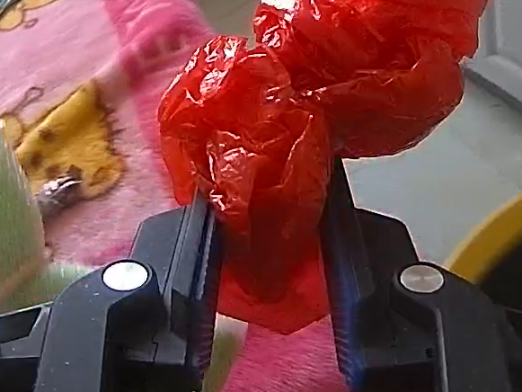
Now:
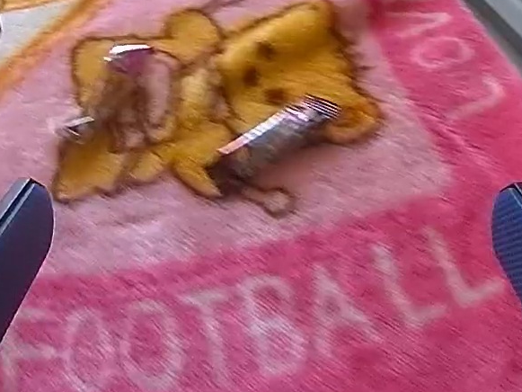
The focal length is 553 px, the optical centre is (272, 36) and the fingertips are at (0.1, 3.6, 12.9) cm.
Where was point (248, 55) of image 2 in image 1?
[34, 143]
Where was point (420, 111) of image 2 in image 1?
[155, 158]
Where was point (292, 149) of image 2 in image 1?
[55, 212]
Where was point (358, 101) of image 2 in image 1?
[109, 160]
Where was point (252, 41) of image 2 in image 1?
[38, 131]
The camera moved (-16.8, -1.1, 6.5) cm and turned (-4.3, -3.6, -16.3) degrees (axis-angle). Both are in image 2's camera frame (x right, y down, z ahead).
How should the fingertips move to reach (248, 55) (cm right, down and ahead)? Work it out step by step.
In image 1: (34, 143)
Lens distortion: too large to triangulate
Depth ≈ 37.7 cm
Right of the camera = (x − centre x) × depth / focal length = (248 − 272) × 37.7 / 553 = -1.6 cm
Down from the camera = (y − centre y) × depth / focal length = (55 − 36) × 37.7 / 553 = 1.3 cm
From the fingertips = (right, down, depth) − fingertips = (-1.6, 1.3, 37.7) − (0.1, 3.6, 12.9) = (-1.7, -2.3, 24.8) cm
Between the fingers? no
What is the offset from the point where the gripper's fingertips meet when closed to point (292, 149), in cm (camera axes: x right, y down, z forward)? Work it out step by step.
In image 1: (55, 212)
Lens distortion: too large to triangulate
Depth ≈ 31.0 cm
Right of the camera = (x − centre x) × depth / focal length = (292 − 272) × 31.0 / 553 = 1.1 cm
Down from the camera = (y − centre y) × depth / focal length = (149 − 36) × 31.0 / 553 = 6.3 cm
From the fingertips = (right, down, depth) − fingertips = (1.1, 6.3, 31.0) − (0.1, 3.6, 12.9) = (1.0, 2.7, 18.1) cm
Between the fingers? no
